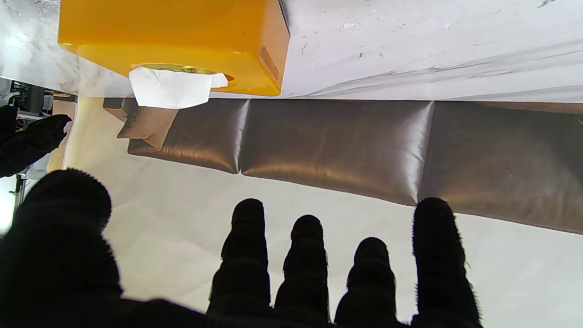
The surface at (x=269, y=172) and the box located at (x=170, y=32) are 42.1 cm apart.
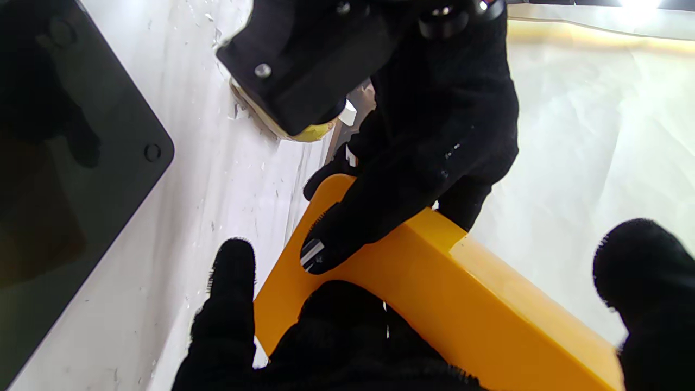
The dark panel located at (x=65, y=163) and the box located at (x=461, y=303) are 17.3 cm apart.
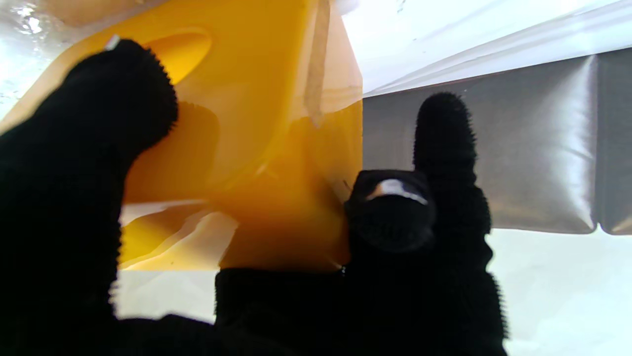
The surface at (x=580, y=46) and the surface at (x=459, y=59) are 11.3 cm apart.
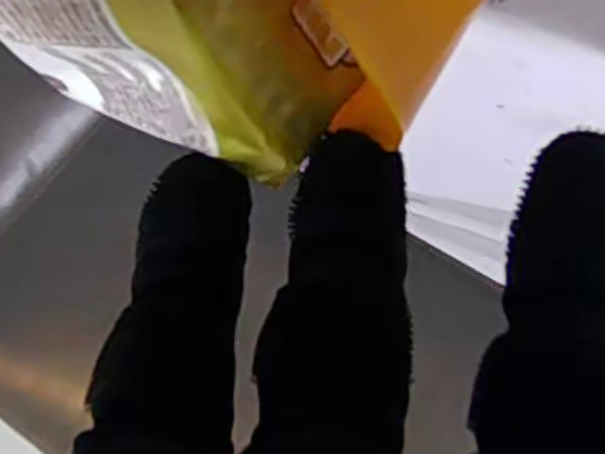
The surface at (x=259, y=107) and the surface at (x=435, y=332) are 29.2 cm apart.
